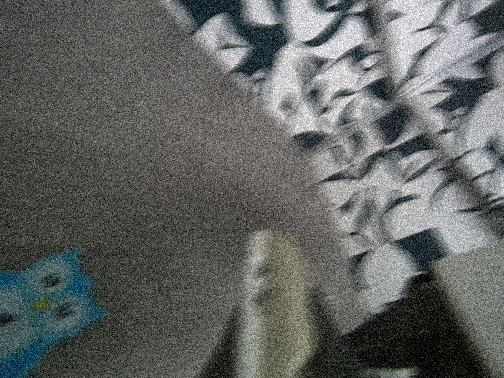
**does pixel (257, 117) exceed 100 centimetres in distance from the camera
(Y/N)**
N

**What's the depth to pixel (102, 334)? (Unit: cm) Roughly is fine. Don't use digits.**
Seventeen centimetres

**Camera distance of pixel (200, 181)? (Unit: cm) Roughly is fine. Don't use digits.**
Thirty-one centimetres

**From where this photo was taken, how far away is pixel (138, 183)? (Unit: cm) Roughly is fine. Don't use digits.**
Twenty-four centimetres

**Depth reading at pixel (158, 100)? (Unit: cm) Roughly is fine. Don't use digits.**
Thirty-one centimetres

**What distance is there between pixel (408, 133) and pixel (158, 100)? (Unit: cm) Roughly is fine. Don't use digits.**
Eighty-seven centimetres

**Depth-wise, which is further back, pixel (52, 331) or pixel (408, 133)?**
Pixel (408, 133)

